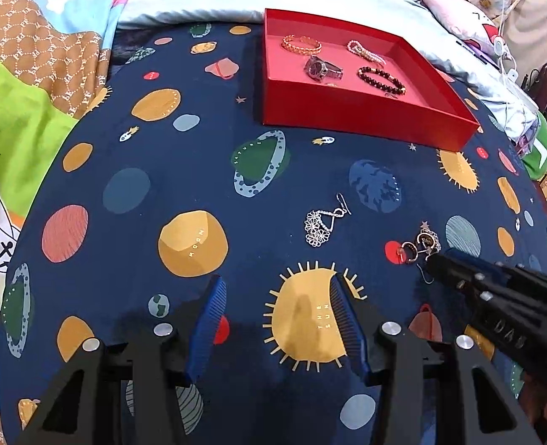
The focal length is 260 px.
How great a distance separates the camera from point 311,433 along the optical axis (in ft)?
0.373

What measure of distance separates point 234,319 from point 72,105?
338mm

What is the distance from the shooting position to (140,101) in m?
0.223

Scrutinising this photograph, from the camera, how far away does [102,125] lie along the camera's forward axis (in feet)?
0.664

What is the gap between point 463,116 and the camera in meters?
0.228

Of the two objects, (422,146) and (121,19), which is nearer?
(422,146)

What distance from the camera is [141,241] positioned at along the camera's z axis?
15.6 centimetres

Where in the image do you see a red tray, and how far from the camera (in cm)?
(360, 119), 21.4 cm

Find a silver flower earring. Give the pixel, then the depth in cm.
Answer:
[323,221], 18.2 cm

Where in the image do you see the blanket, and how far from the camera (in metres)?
(192, 191), 0.180 metres

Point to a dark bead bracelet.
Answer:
(381, 80)

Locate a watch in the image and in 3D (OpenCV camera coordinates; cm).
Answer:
(321, 69), at (5.6, -17.6, 25.8)

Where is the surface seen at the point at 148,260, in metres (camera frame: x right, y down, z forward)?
(-0.080, 0.025, 0.151)

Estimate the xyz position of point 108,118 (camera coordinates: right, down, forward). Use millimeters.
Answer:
(-168, -104, 208)

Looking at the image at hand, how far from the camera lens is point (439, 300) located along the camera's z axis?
0.163m

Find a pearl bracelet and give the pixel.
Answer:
(365, 51)

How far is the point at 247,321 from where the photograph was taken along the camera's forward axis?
14.4cm

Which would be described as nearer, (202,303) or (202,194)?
(202,303)

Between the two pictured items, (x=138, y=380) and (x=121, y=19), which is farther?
(x=121, y=19)

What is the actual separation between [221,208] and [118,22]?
1.361 ft

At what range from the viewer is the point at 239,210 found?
0.178 metres

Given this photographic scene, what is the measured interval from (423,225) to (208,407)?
208 millimetres

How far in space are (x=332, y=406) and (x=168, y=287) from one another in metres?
0.124
